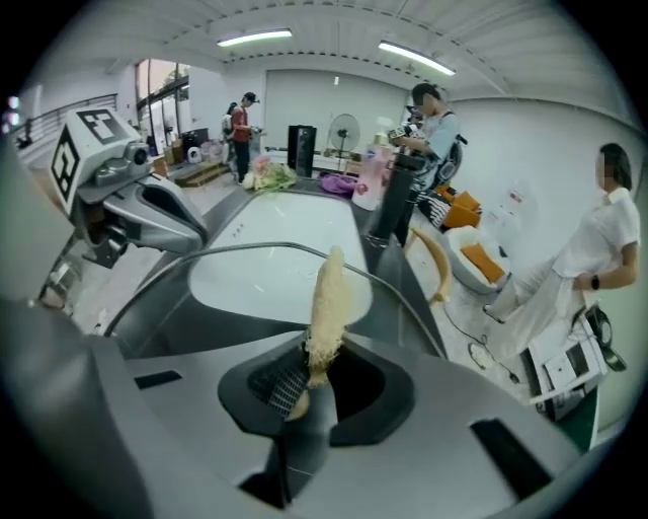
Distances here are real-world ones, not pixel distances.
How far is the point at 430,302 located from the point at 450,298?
129.2 centimetres

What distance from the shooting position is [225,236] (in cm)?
29.3

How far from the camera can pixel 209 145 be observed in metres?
2.808

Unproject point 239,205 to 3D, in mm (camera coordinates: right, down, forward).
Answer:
(-239, -142, 383)

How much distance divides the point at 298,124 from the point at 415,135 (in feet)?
12.720

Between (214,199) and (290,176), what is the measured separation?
7.968 feet

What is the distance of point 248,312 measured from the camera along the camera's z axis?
17.2 cm

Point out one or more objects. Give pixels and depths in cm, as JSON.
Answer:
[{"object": "sponge", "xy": [329, 299], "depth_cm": 8.8}]

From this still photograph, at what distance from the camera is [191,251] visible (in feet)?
0.403

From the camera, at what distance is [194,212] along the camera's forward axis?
0.436 feet

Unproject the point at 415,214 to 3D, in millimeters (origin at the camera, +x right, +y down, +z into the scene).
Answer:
(1771, -810, 2671)

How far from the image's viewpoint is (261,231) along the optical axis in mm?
331

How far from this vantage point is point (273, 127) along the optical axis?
335.2 centimetres

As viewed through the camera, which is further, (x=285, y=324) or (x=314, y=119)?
(x=314, y=119)

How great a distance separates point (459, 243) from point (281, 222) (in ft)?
7.370

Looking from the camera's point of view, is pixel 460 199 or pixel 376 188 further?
pixel 460 199

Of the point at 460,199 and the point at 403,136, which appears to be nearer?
the point at 403,136

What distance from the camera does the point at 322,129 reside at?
11.060 ft
